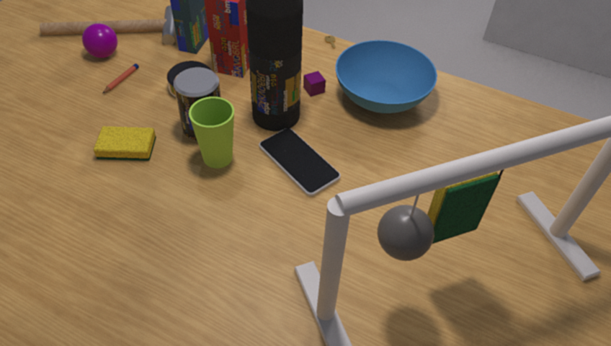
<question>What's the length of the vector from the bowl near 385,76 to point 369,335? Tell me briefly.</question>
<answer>About 0.543 m, straight-line.</answer>
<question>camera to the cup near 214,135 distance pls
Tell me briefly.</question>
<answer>The camera is 0.811 m from the cup near 214,135.</answer>
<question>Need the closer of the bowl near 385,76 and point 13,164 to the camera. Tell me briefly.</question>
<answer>Looks like point 13,164.</answer>
